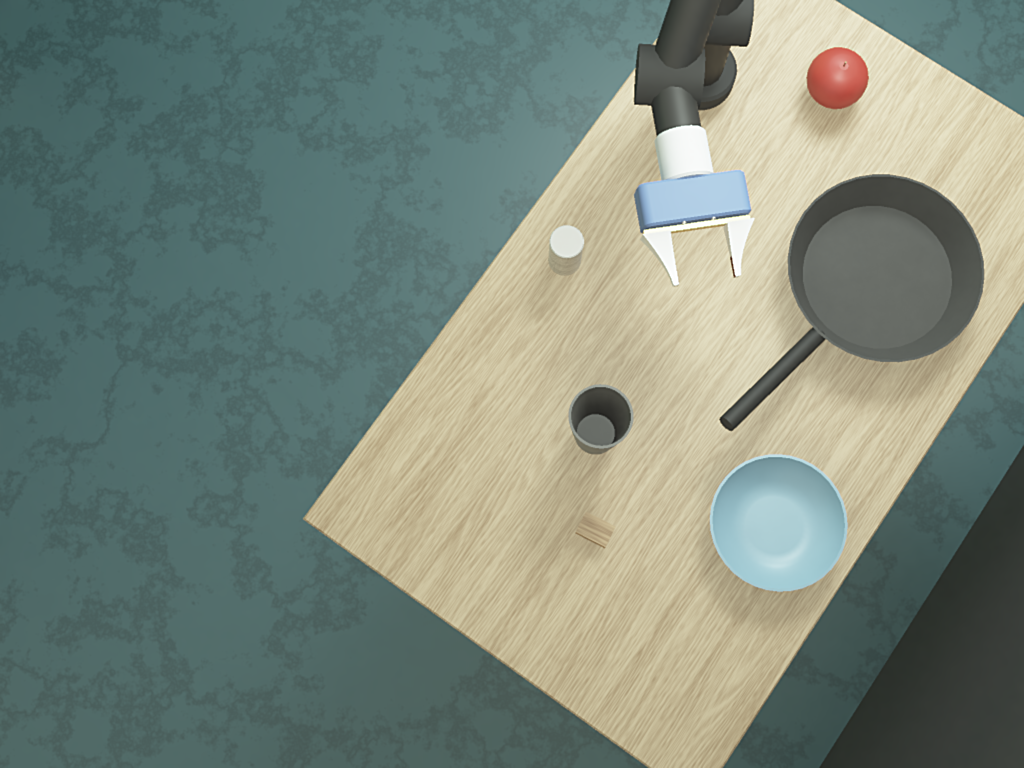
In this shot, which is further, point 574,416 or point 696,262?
point 696,262

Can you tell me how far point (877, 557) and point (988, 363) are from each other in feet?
1.303

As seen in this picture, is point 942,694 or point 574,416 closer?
point 574,416

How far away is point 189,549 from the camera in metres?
2.315

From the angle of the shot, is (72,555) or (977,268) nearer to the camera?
(977,268)

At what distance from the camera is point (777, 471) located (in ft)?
5.393

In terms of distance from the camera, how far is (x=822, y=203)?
66.75 inches

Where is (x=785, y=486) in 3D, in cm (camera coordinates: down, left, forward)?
(12.4, -33.0, 164.9)

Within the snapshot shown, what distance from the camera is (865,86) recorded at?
171.3cm

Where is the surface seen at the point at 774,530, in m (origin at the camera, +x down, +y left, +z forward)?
(0.176, -0.315, 1.640)

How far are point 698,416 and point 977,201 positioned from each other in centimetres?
45.5

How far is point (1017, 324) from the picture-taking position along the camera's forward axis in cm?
239.2

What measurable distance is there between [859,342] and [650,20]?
1048 mm

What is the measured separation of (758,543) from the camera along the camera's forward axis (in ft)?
5.372

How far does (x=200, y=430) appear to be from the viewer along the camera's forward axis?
2.358 meters

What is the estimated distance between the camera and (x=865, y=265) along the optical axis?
5.612ft

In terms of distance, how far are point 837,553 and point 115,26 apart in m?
1.677
